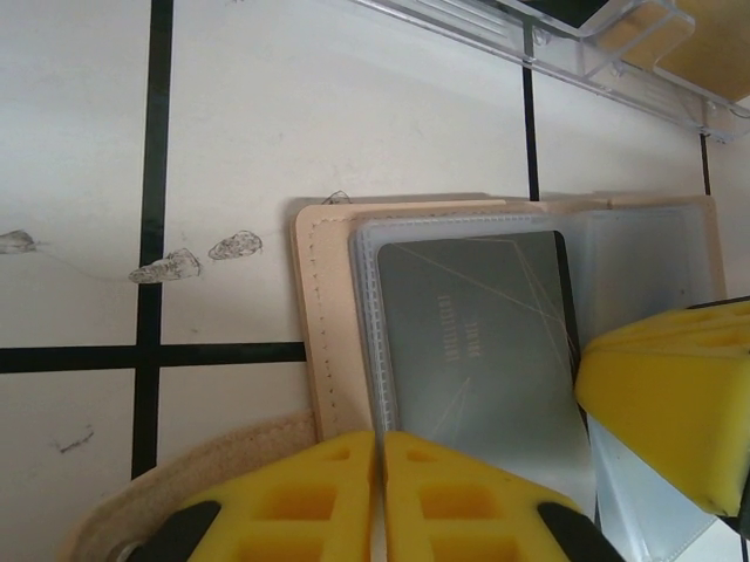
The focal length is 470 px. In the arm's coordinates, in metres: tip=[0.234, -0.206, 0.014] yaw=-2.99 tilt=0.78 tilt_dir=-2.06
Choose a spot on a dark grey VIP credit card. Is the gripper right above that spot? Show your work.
Dark grey VIP credit card: at (481, 321)
Where the gripper would land: (363, 446)
Error right in the picture ≈ 0.025 m
Error up in the picture ≈ 0.027 m
Picture right, in the arm's axes = (cos(yaw), sin(yaw)) = (cos(-2.99), sin(-2.99)) = (-0.989, -0.151)
Picture up, in the arm's axes = (-sin(yaw), cos(yaw)) = (0.151, -0.989)
Move = error right * picture right + error up * picture up = 0.025 * (-0.989, -0.151) + 0.027 * (0.151, -0.989) = (-0.021, -0.030) m
New position = tip + move = (0.234, -0.206) + (-0.021, -0.030) = (0.213, -0.236) m
Distance to move = sqrt((-0.021)^2 + (-0.030)^2) = 0.037 m
Lined up (within 0.02 m)? 0.037 >= 0.02, so no
